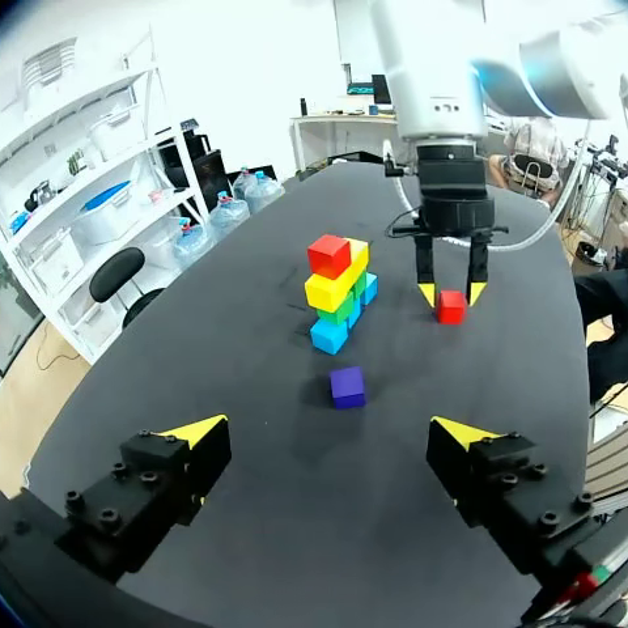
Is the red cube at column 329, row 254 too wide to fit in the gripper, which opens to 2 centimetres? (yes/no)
Yes
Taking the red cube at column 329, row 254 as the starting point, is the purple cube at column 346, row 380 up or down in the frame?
Down
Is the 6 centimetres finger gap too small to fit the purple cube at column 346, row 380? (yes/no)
No
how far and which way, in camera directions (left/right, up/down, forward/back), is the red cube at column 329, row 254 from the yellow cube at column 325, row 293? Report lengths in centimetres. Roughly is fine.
0 centimetres to the right; 3 centimetres up; 2 centimetres back
